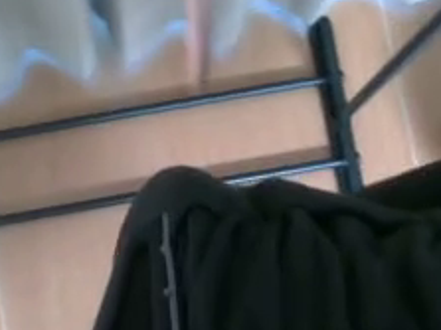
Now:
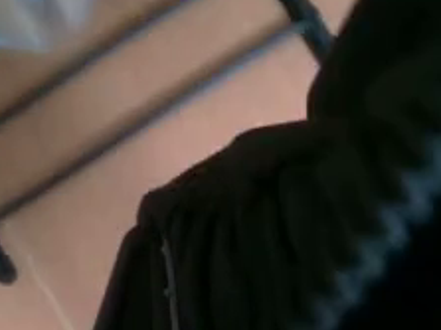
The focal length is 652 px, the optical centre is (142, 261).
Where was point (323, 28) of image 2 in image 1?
[357, 175]
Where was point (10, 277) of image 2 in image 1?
out of view
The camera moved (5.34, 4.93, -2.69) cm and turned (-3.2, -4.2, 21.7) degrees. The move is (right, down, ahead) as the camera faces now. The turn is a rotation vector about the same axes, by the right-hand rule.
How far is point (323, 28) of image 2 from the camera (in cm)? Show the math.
Match in image 1: (357, 175)
Lens distortion: small
Without the rotation = (357, 175) rotated by (3.2, 4.2, -21.7) degrees = (357, 50)
Parallax in x = 357 - 323 = 34 px
Pixels from centre = 357 - 142 = 215 px
Depth = (focal length × move right - pixels from centre × move ahead) / parallax = (652 × 5.34 - 215 × (-2.69)) / 34 = (3481.68 - (-578.35)) / 34 = 4060.03 / 34 = 119.4 cm
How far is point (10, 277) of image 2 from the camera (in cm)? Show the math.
Match in image 1: out of view, so can't triangulate
Depth by eye ≈ 128.7 cm
